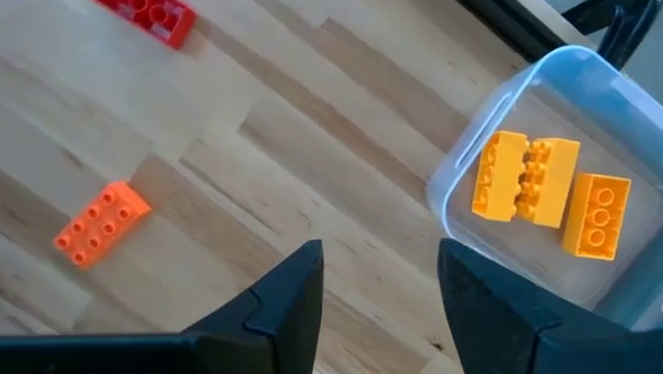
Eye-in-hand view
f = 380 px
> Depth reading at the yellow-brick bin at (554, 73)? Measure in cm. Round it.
Roughly 26 cm.
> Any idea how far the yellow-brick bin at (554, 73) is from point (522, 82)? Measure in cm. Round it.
Roughly 6 cm.
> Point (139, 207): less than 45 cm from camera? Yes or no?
Yes.
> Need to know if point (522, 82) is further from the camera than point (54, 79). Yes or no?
No.
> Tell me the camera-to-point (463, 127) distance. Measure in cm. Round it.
Roughly 30 cm.
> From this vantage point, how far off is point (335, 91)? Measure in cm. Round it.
Roughly 30 cm.
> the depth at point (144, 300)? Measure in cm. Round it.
Roughly 32 cm.
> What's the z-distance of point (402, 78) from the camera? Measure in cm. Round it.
Roughly 30 cm.
